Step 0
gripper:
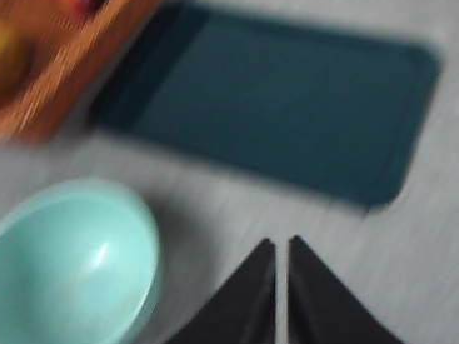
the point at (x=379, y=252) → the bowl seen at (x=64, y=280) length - 221 millimeters.
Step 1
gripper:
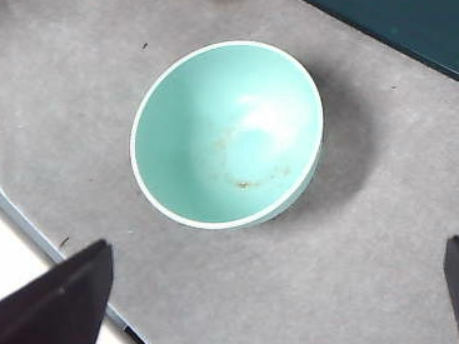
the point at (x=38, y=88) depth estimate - 463 millimeters.
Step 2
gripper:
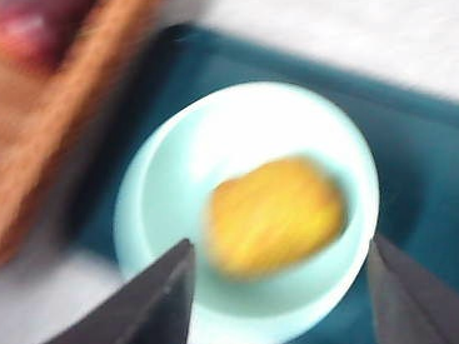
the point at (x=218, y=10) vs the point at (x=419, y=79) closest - The point at (x=419, y=79).
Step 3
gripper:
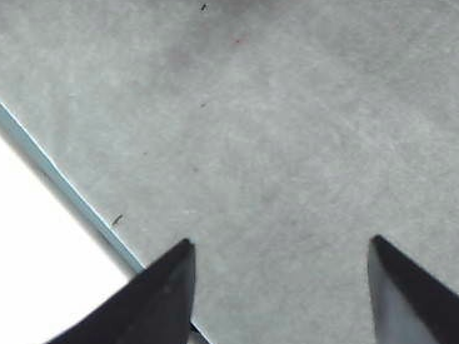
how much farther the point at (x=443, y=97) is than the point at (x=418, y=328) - 219 millimeters.
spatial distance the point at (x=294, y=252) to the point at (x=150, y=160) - 117 millimeters.
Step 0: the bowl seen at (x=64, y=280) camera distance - 420 millimeters.
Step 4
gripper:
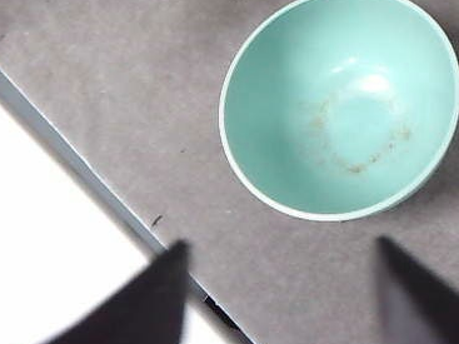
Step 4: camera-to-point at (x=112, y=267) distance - 362 millimeters.
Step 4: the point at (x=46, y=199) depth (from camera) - 399 millimeters.
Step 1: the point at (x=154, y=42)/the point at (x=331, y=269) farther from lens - The point at (x=154, y=42).
